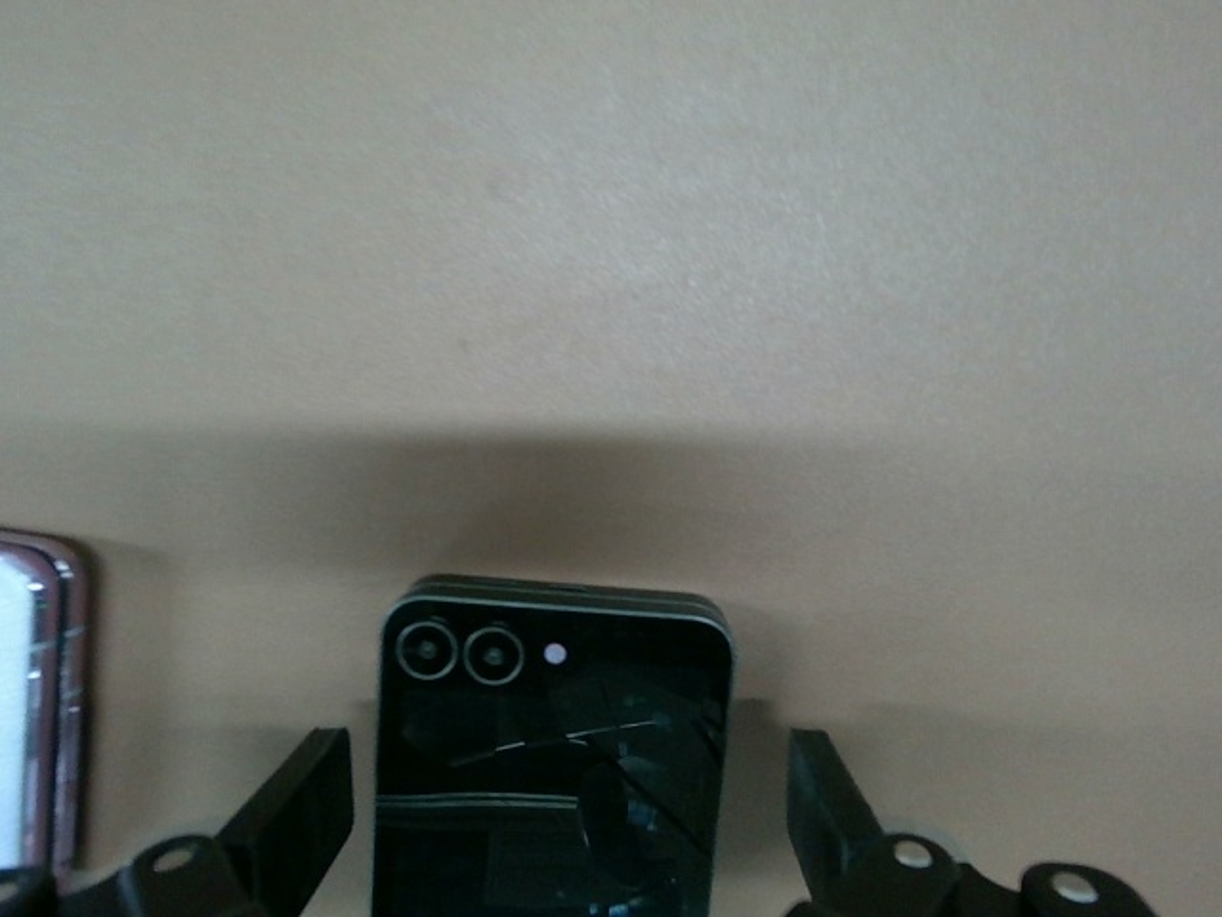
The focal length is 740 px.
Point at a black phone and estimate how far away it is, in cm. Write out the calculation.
Pixel: (554, 715)
Endpoints: (379, 745), (724, 755)
Size in the image = √((724 - 379)² + (755 - 745)²) = 345 px
Physical size ≈ 6.9 cm
Distance = focal length × physical size / size in the image = 740 × 6.9 / 345 = 14.8 cm
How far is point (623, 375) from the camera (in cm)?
15.2
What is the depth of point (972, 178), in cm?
14.8
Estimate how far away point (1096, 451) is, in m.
0.155
